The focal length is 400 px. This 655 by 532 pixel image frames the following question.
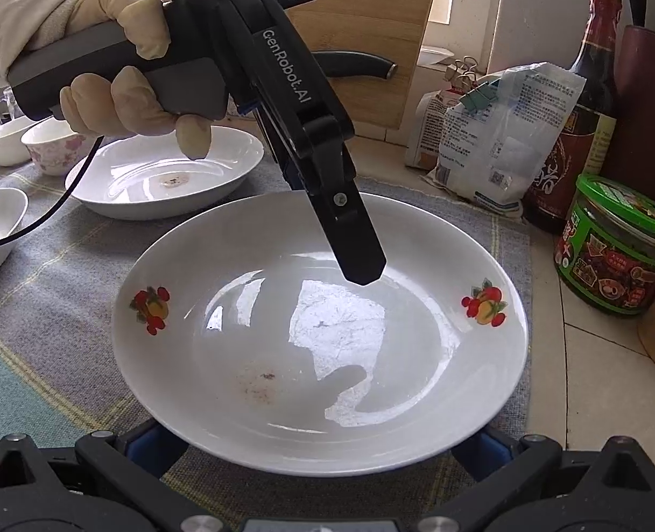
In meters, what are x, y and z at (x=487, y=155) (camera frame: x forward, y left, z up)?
(0.337, -0.145, 0.104)

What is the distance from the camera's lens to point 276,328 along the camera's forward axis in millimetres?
172

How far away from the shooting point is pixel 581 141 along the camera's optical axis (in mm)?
288

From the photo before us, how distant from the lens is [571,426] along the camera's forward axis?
0.18 m

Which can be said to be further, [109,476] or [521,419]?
[521,419]

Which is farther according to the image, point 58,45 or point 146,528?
point 58,45

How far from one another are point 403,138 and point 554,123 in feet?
0.71

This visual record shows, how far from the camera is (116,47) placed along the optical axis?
150mm

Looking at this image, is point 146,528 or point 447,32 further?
point 447,32

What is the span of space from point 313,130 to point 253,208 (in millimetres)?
93

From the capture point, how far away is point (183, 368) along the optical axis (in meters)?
0.14

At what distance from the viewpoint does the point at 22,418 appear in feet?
0.50

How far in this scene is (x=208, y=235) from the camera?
19.3 cm

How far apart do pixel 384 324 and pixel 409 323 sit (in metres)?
0.01

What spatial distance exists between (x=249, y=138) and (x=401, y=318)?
0.872ft

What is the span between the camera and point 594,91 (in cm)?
26.5

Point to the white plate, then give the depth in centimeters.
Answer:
(319, 336), 17.0 centimeters

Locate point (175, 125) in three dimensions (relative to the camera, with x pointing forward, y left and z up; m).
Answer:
(0.180, 0.074, 0.071)
